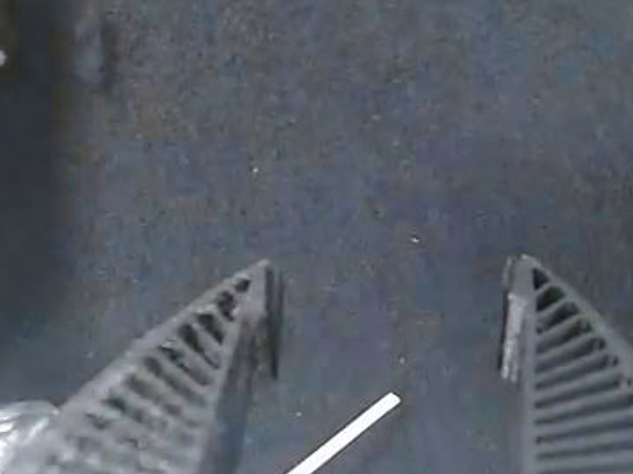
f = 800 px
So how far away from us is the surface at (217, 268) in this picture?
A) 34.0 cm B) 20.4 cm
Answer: B
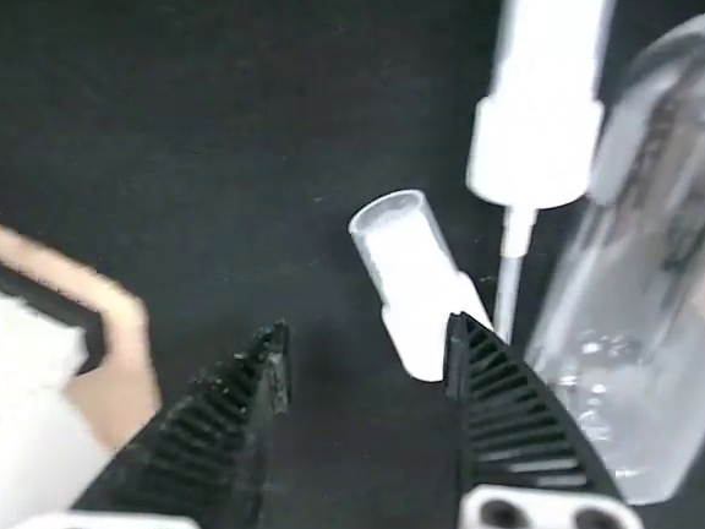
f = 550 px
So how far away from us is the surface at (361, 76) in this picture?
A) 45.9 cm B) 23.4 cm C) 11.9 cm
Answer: C
